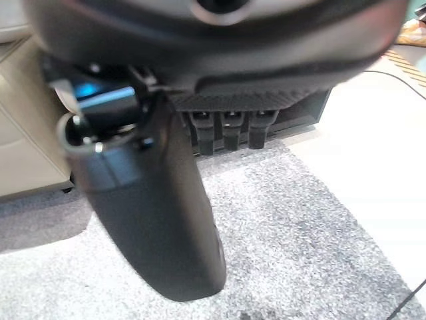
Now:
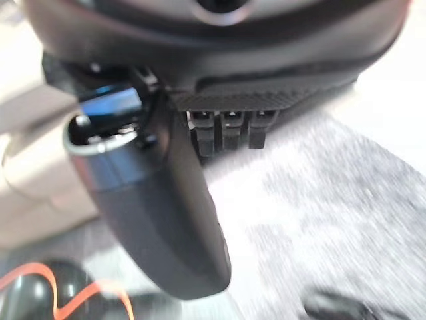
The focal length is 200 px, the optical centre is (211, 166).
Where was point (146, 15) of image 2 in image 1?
on the gripper
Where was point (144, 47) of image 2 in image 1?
on the gripper
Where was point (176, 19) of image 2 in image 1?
on the gripper
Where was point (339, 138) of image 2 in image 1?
[291, 173]
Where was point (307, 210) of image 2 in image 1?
[240, 247]
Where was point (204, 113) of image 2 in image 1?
on the gripper
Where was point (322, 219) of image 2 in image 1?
[253, 262]
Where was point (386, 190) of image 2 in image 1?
[326, 240]
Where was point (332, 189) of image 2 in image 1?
[272, 228]
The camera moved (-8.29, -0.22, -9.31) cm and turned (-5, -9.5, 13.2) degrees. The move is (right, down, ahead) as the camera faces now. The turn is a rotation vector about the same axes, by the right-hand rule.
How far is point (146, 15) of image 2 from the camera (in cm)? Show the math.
In image 1: it moves with the camera, so can't triangulate
Estimated depth: about 4.4 cm
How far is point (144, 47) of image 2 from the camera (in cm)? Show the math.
In image 1: it moves with the camera, so can't triangulate
Estimated depth: about 5.0 cm
